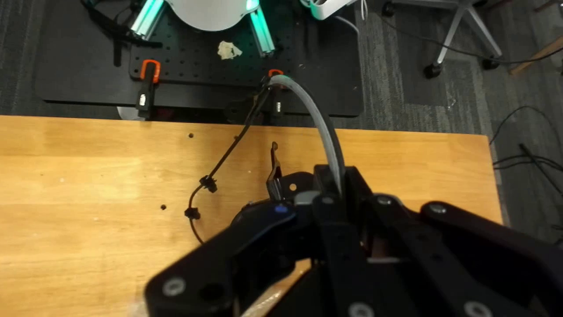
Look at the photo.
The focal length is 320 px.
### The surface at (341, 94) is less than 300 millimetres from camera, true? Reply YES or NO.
NO

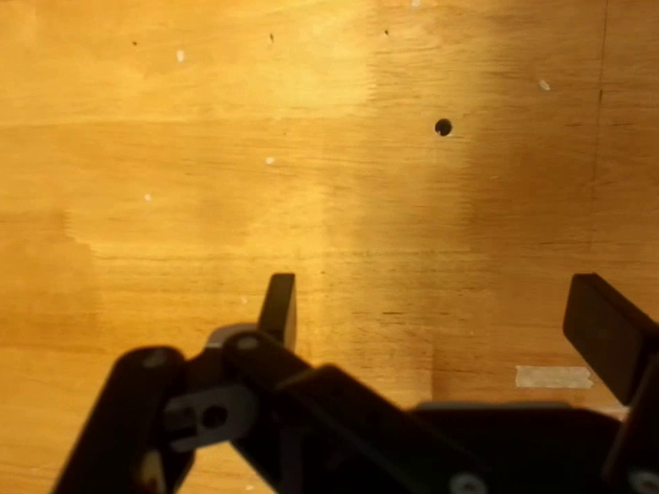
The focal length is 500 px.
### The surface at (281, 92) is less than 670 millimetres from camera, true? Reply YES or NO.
YES

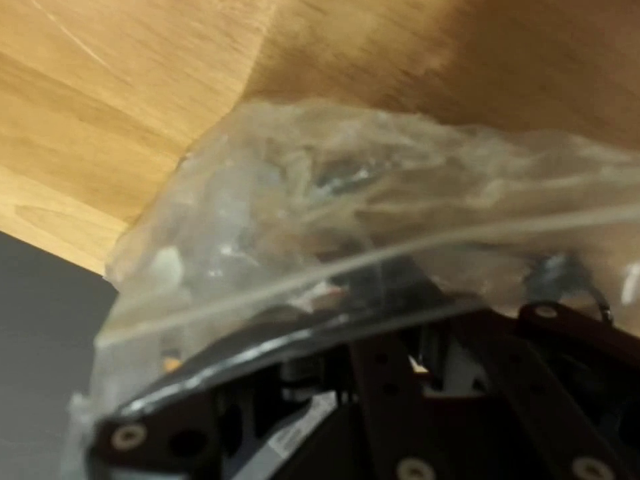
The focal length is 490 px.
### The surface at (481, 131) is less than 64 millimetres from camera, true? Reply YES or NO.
NO

